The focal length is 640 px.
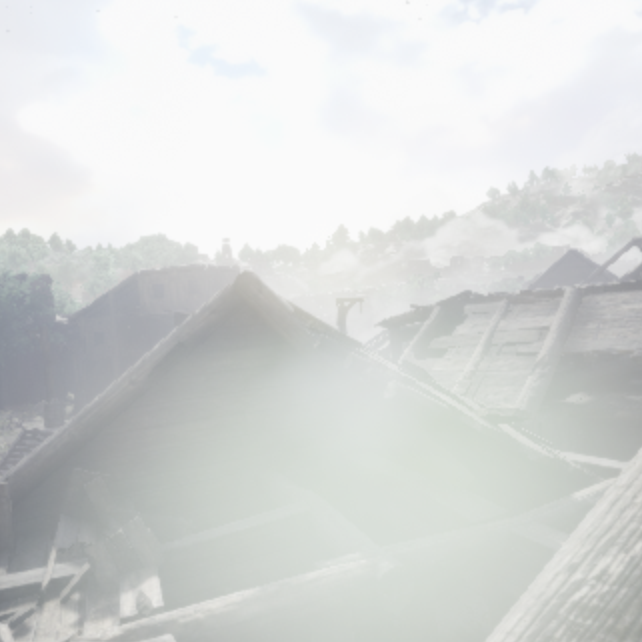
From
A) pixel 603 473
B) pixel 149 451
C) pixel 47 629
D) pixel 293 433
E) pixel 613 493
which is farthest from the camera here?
pixel 293 433

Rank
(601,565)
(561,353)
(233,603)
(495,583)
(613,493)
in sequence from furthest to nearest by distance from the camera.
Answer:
(561,353), (495,583), (233,603), (613,493), (601,565)

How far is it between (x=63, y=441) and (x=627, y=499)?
361 inches

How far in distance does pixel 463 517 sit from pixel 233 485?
4.19 m

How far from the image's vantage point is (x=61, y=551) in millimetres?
7829

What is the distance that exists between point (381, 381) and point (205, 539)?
2813 millimetres

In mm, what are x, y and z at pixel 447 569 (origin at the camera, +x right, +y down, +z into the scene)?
(1332, 2617, 6644)

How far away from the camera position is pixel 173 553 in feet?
24.6

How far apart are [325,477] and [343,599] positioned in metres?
5.00

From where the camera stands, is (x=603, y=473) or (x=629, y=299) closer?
(x=603, y=473)

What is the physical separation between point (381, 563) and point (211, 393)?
485cm

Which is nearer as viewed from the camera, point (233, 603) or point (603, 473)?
point (233, 603)

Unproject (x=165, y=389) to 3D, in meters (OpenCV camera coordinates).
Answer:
(-2.42, 1.09, 10.12)

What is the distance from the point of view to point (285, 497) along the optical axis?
9018 millimetres

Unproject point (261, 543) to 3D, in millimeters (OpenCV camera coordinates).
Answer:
(-724, 2751, 7892)

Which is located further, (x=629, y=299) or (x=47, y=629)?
(x=629, y=299)

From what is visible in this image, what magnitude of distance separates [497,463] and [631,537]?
406 inches

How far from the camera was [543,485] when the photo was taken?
1002 centimetres

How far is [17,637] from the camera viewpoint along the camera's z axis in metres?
6.02

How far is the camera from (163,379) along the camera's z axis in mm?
10110

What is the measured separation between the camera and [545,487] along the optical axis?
9.98 meters

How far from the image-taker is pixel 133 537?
702cm

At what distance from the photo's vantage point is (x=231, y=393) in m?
10.5
